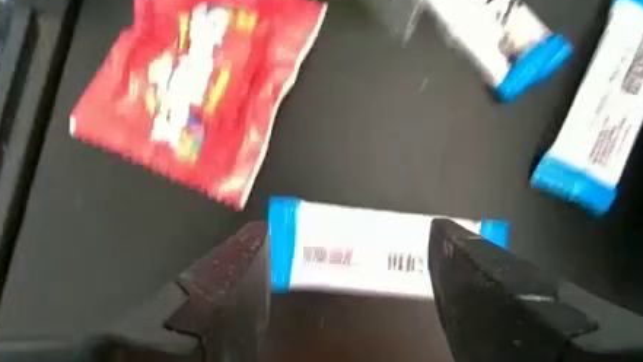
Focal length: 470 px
The camera depth at the point at (x=605, y=117) is 7.7 inches.
From the viewpoint of this photo, the point at (x=276, y=10) is 7.0 inches away.
Measured from the camera, the point at (x=45, y=27) is 7.2 inches away.
A string stretched from the point at (x=633, y=41) to the point at (x=302, y=32) would measure 5.4 inches.
The camera sees the point at (x=24, y=326) at a depth of 7.0 inches.
In this image, the depth of the point at (x=302, y=32) is roughly 7.0 inches.
The image puts the point at (x=13, y=37) at a depth of 7.1 inches.
As the crow flies, the point at (x=276, y=10) to the point at (x=24, y=326) is 6.0 inches.
